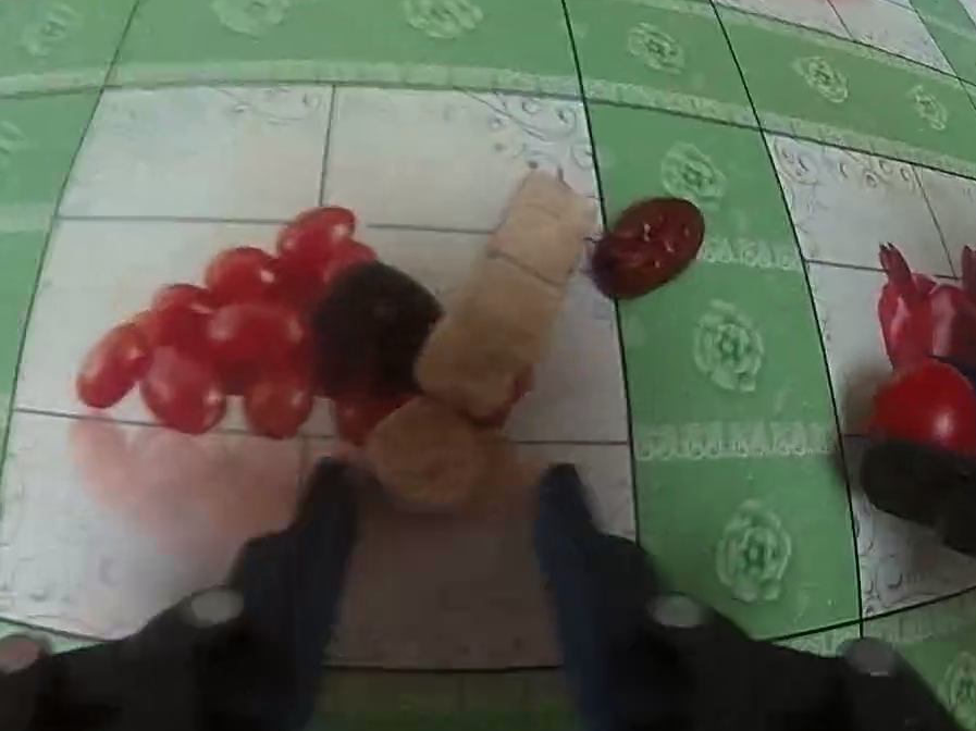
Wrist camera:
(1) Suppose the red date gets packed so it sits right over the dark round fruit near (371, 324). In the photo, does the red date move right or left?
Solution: left
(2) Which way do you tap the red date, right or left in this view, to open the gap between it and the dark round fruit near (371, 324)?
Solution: right
